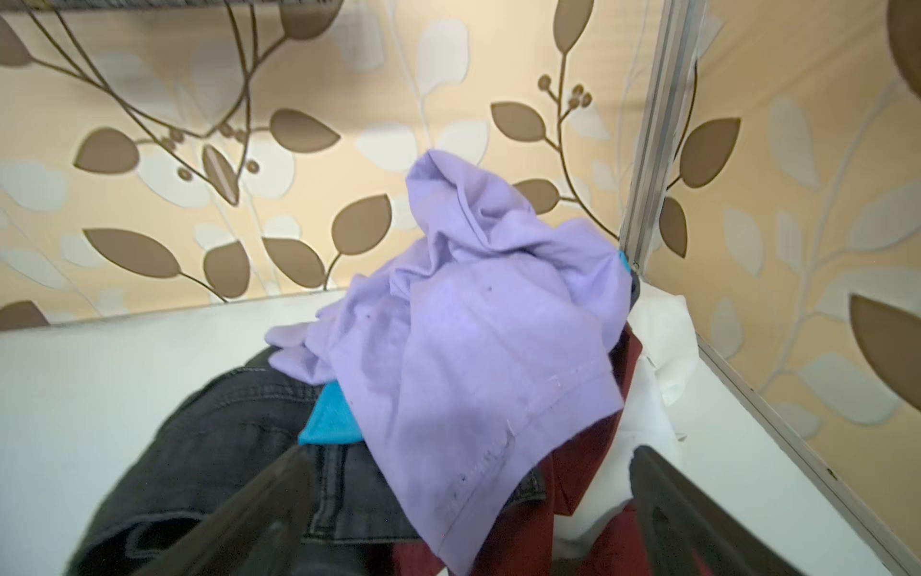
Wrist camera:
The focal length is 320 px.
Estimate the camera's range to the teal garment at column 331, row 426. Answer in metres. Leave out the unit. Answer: 0.211
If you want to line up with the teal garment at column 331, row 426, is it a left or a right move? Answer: left
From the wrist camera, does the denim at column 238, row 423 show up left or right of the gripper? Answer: left
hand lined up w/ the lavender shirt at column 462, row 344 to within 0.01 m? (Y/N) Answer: N
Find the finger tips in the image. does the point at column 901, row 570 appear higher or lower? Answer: lower
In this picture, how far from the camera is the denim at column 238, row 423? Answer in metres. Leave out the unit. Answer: 0.200
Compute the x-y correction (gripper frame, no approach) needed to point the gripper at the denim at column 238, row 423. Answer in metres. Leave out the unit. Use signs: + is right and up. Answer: -0.142, -0.076
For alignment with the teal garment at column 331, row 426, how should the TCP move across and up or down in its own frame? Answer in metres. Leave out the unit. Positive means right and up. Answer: -0.088, -0.087
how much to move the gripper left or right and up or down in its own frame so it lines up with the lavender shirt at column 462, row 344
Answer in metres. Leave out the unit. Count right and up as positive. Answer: -0.002, -0.021
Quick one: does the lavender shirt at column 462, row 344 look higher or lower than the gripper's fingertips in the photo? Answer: higher
